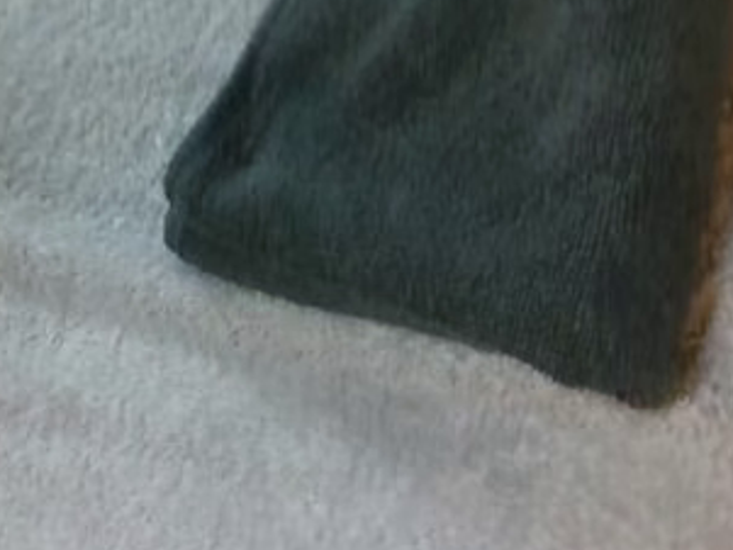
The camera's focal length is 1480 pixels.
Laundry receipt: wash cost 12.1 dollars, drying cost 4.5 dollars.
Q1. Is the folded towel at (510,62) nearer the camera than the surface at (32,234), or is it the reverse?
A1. the folded towel at (510,62)

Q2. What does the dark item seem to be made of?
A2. It seems to be made of a soft, towel-like fabric.

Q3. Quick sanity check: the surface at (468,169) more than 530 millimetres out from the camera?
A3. no

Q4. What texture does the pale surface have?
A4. Soft and fuzzy

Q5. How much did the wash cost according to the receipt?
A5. 12.1 dollars

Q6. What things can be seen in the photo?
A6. A dark folded cloth lies on a pale grey, fluffy surface.

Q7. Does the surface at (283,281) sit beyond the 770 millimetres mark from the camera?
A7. no

